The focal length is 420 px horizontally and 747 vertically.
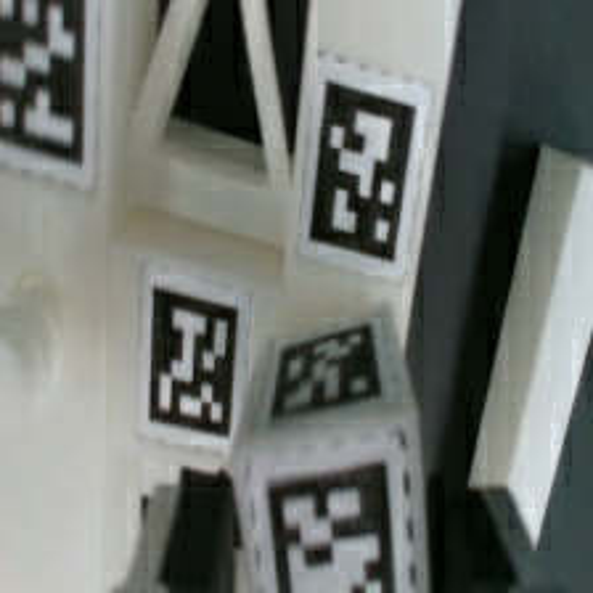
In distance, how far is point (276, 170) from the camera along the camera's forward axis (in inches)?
4.15

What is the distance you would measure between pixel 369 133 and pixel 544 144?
0.139 m

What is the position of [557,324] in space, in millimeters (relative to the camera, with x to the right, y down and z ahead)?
(106, 8, 173)

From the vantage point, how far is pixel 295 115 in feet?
0.612

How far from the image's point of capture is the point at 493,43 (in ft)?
0.597

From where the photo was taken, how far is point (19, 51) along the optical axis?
0.306 ft

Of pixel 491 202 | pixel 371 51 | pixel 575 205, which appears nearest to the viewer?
pixel 371 51

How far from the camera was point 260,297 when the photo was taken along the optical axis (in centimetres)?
10.1

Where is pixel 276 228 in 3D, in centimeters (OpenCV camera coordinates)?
(-0.6, -0.9, 10.8)

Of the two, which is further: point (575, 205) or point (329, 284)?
point (575, 205)

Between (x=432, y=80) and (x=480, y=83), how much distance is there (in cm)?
11.2

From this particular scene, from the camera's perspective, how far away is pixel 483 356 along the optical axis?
0.210m

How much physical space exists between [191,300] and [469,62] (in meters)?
0.141

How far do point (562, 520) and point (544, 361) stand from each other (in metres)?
0.085

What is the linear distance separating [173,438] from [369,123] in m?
0.060

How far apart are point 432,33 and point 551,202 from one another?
11.8 cm

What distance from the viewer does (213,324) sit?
104mm

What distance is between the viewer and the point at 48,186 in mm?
99

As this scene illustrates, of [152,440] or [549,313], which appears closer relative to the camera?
[152,440]

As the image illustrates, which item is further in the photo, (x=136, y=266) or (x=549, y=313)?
(x=549, y=313)

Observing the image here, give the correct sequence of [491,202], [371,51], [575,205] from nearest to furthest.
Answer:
[371,51]
[575,205]
[491,202]

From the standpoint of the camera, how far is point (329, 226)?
0.312 ft

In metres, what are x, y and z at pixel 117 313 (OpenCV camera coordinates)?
(-0.040, 0.003, 0.092)
